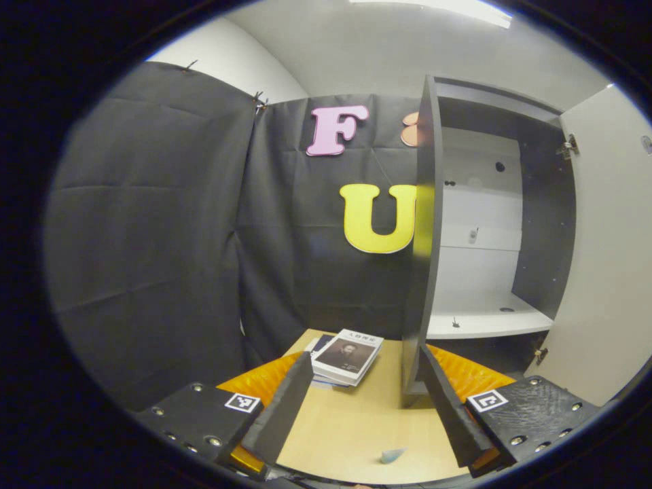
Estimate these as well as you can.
farther of the cabinet at pixel (487, 225) and the spot at (266, 236): The spot at (266, 236).
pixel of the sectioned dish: Not visible.
farther target (the spot at (185, 206), the spot at (275, 384)): The spot at (185, 206).
